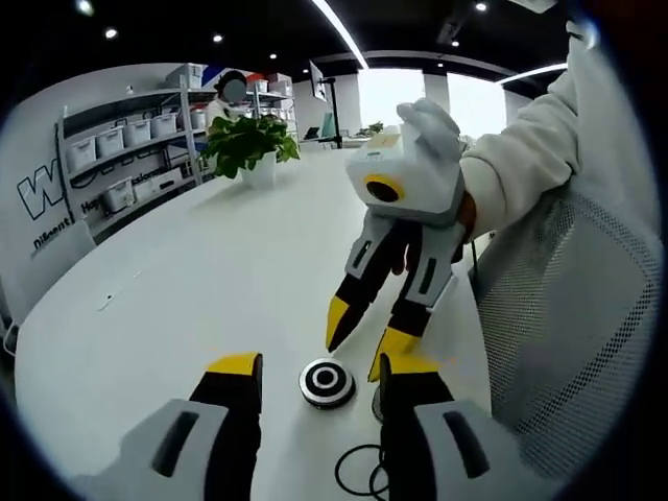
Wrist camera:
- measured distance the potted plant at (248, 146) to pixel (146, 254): 48.1 cm
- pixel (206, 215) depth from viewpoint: 58.4 cm
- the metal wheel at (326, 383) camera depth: 14.6 cm
